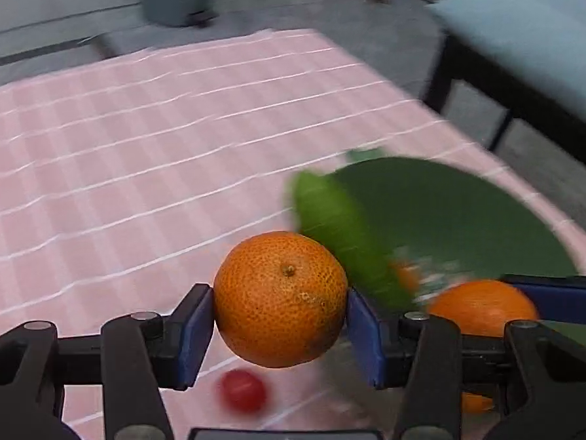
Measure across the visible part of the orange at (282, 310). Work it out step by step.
Physical span ≈ 4.2 cm
Opposite edges: (277, 231), (287, 367)
Span in the image = √((287 − 277)² + (367 − 231)²) = 136 px
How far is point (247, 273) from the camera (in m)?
0.142
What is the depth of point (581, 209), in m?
1.168
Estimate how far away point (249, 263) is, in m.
0.145
